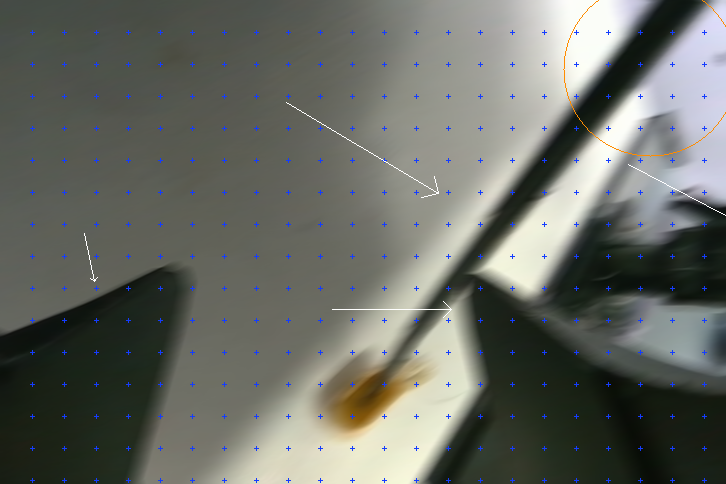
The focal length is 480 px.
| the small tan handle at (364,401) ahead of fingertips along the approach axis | 0.031 m |
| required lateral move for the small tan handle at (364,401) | right |
